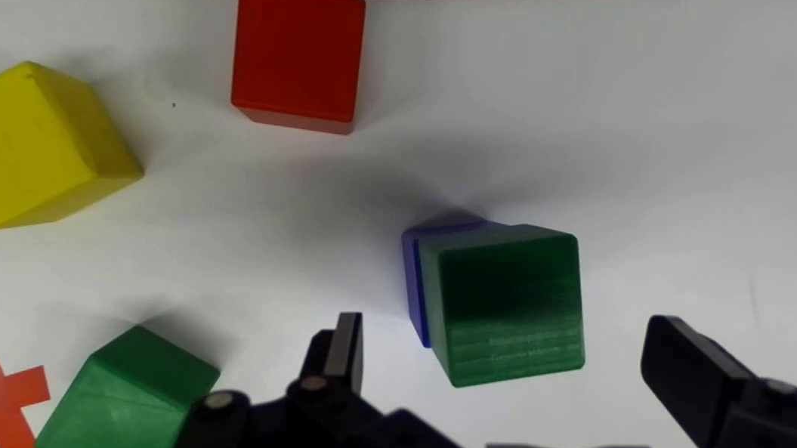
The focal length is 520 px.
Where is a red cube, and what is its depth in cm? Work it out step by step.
Location: (298, 57)
Edge pixels: (234, 56), (359, 66)
Size in pixels = √((359 − 234)² + (66 − 56)²) = 125 px
Real size ≈ 5.0 cm
Distance from the camera = focal length × real size ÷ size in pixels = 520 × 5.0 ÷ 125 = 20.8 cm
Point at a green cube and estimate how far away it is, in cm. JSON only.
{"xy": [513, 313], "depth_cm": 17.9}
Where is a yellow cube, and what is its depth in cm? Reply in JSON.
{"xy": [23, 148], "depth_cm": 20.2}
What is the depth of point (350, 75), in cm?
21.2
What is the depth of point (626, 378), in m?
0.30
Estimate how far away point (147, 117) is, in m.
0.25
